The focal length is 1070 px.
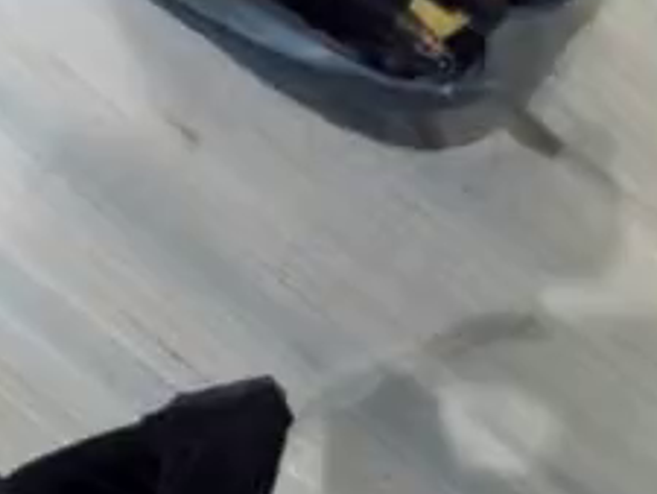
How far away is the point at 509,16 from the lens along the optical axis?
33.9cm

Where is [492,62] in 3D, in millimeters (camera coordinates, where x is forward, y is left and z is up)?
(343, -52, 59)

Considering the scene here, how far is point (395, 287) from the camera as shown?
14.64 inches

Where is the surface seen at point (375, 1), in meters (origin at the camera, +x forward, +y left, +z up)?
(0.336, -0.015, 0.075)

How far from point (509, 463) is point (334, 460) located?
0.061 meters

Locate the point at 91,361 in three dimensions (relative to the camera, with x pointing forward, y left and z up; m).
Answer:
(0.386, 0.080, -0.040)

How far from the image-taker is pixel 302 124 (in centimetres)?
37.8

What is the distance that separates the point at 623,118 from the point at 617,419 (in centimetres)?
10.5

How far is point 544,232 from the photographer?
36.5 centimetres

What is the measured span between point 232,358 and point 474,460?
91mm

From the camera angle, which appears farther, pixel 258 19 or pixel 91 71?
pixel 91 71

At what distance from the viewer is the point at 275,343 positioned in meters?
0.377

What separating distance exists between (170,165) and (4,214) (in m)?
0.059

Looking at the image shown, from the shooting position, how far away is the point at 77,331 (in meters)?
0.387

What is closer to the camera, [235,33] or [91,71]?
[235,33]

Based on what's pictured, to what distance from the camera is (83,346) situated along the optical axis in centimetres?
38.7

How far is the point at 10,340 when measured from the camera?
0.391 meters

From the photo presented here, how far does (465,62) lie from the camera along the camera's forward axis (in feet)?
1.102

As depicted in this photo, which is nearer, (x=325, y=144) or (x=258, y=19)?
(x=258, y=19)

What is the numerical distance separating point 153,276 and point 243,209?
1.53 inches

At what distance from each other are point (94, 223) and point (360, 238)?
9.1 centimetres
